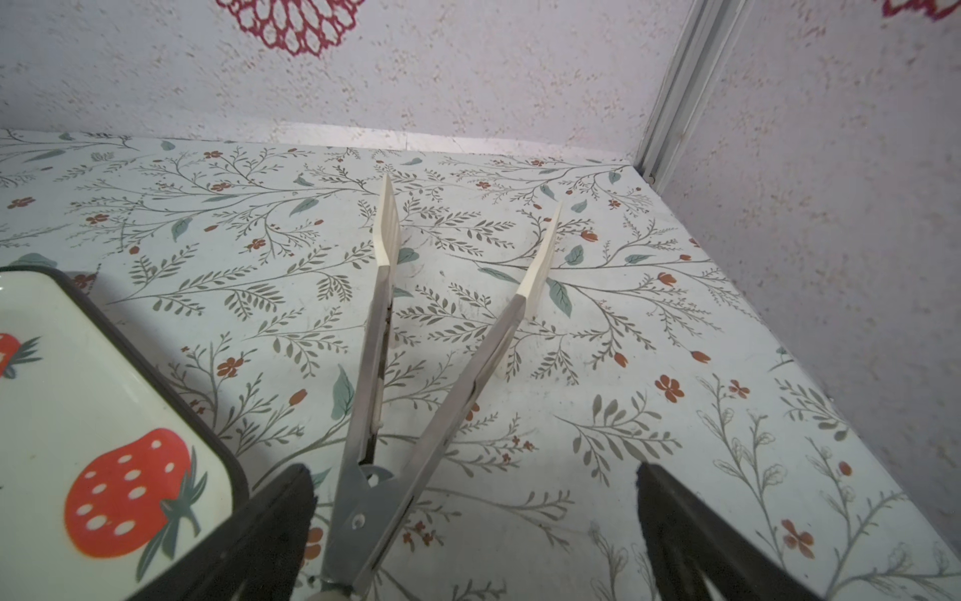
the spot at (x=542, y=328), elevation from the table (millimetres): 0
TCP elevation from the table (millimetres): 73
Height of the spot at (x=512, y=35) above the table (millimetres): 110
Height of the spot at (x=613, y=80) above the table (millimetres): 76
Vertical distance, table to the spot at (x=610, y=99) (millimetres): 56
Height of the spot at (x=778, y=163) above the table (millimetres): 62
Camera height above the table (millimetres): 174
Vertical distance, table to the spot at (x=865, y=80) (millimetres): 131
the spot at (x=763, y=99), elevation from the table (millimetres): 98
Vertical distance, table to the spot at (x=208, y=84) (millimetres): 41
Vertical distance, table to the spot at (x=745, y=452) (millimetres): 0
